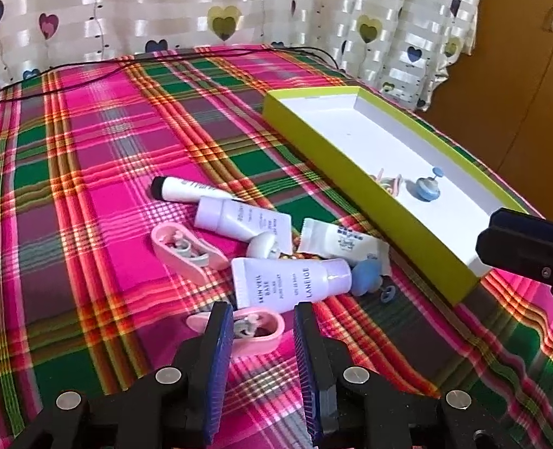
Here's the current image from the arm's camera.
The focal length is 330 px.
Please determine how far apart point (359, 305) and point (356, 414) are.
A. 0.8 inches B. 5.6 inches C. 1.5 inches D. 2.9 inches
B
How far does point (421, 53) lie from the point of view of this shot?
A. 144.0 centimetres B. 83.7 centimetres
B
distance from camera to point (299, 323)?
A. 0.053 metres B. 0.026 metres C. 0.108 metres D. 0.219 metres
C
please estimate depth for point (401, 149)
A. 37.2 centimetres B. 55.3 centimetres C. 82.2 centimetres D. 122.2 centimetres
A
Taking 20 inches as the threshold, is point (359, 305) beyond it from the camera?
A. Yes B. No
B
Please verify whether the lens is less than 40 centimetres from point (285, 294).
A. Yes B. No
A
